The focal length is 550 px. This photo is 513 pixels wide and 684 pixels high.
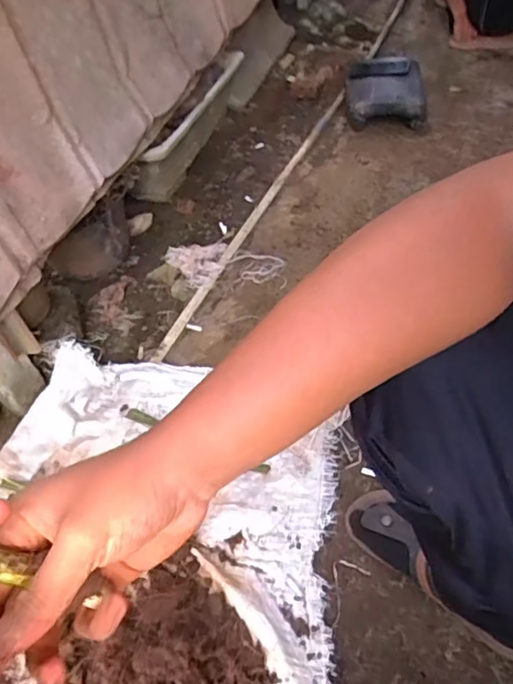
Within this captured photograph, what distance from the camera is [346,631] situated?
2.221ft

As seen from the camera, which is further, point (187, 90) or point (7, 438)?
point (187, 90)

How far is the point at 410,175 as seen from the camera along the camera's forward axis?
1257 millimetres

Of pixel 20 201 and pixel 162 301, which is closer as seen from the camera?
pixel 20 201

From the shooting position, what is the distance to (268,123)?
4.840 ft

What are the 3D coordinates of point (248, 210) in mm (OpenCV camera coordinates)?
(-18, -307, 1272)

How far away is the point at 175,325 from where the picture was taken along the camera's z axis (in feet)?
3.473

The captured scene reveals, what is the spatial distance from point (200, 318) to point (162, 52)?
0.511m

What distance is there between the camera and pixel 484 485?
35.7 centimetres

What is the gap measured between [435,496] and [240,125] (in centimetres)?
129.5

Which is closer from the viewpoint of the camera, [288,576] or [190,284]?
[288,576]

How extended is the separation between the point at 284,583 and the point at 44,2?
0.869m

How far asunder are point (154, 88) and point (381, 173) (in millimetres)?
552

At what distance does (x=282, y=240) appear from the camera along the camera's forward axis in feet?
3.906

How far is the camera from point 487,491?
35.6cm

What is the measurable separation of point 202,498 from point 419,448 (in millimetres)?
160

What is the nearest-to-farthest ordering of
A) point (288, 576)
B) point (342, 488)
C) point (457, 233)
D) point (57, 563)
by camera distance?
point (57, 563)
point (457, 233)
point (288, 576)
point (342, 488)

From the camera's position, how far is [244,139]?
1.431m

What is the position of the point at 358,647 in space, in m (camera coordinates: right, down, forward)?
(0.125, 0.372, 0.665)

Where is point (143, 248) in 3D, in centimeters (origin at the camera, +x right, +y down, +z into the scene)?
(-24.6, -20.5, 120.6)

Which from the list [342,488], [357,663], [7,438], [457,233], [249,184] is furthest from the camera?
[249,184]

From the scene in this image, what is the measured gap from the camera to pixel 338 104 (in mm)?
1467

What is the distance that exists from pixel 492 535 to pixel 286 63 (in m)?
1.652
